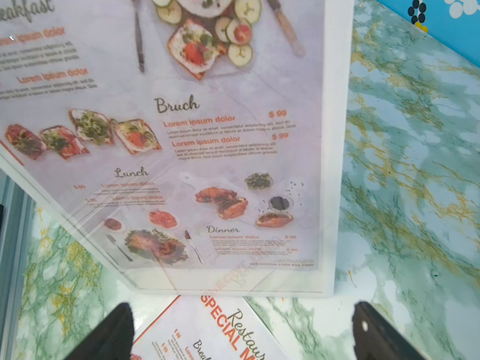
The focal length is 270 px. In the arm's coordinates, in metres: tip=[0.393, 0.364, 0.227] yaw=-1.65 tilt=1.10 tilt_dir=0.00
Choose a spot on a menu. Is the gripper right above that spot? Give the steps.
Menu: pixel (129, 55)
Going straight down, the gripper lands at: (272, 355)
Gap right in the image ≈ -0.044 m
Gap up in the image ≈ 0.094 m
Image right, in the arm's axes = (cos(yaw), sin(yaw)) = (cos(-1.65), sin(-1.65)) = (-0.079, -0.997)
Image up, in the arm's axes = (-sin(yaw), cos(yaw)) = (0.997, -0.079)
Move = gap right * image right + gap up * image up = -0.044 * (-0.079, -0.997) + 0.094 * (0.997, -0.079) = (0.097, 0.036) m
New position = tip + move = (0.393, 0.364) + (0.097, 0.036) = (0.490, 0.400) m
Distance to move = sqrt(0.097^2 + 0.036^2) = 0.103 m
Lined up (within 0.02 m)? 0.103 >= 0.02, so no
